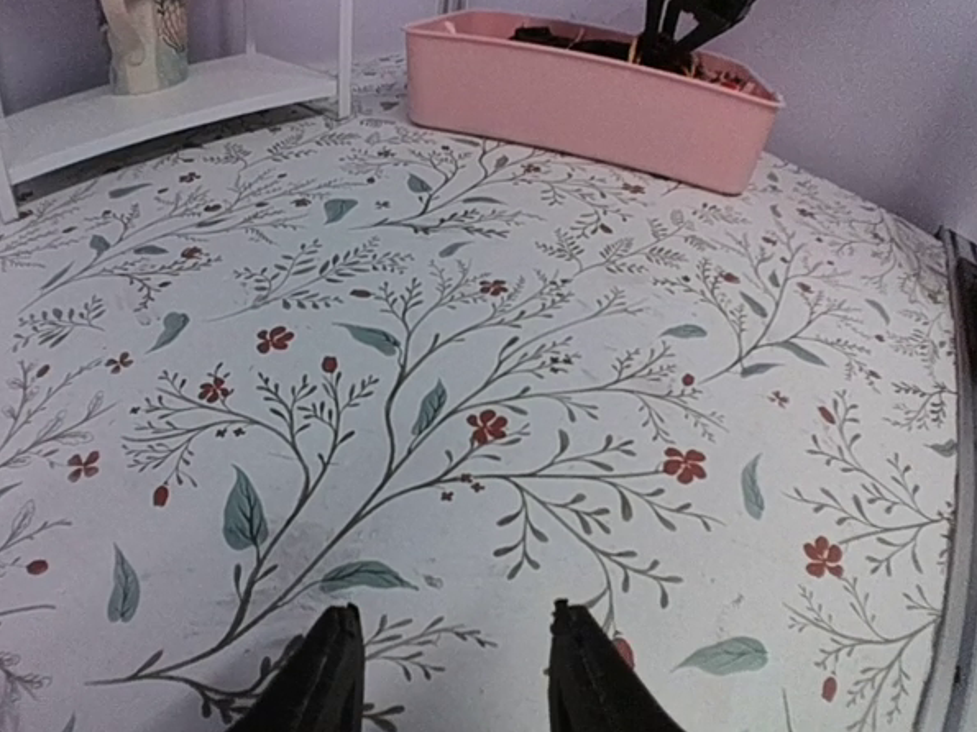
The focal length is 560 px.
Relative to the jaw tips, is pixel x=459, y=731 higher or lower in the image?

lower

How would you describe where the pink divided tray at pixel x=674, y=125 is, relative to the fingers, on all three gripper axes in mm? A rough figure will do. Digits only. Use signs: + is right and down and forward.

(159, -75, 341)

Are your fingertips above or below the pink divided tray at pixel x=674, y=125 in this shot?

below

